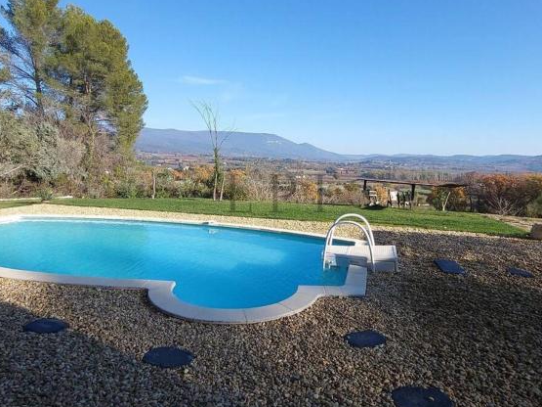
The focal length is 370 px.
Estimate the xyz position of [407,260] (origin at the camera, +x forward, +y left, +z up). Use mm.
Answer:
(6526, -2410, -1007)

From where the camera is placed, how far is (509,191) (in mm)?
17213

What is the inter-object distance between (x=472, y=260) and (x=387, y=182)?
6.36 meters

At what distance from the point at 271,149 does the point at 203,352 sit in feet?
230

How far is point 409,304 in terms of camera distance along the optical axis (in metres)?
4.49

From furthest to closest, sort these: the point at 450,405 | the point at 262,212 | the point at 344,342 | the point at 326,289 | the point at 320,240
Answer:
the point at 262,212
the point at 320,240
the point at 326,289
the point at 344,342
the point at 450,405

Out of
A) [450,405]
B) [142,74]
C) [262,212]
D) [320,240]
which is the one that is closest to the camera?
[450,405]

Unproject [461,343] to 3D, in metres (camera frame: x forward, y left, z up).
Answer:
(3.45, -1.78, -1.31)

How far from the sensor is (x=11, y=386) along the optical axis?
262 cm

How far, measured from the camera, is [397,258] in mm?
6404

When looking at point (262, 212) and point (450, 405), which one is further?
point (262, 212)

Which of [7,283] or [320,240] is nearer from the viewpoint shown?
[7,283]

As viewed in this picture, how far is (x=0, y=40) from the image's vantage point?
56.1 feet

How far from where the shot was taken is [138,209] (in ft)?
38.6

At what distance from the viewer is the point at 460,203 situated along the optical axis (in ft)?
57.8

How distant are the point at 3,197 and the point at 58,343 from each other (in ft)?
47.0

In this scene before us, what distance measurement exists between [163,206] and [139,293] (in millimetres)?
7813

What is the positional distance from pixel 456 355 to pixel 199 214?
880 centimetres

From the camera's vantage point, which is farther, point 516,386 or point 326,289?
point 326,289

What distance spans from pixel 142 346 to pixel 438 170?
26990mm

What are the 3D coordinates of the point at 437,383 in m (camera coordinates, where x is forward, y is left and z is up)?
(2.80, -1.27, -1.36)

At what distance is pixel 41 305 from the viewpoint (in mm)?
4248

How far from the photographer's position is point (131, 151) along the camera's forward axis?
65.5ft
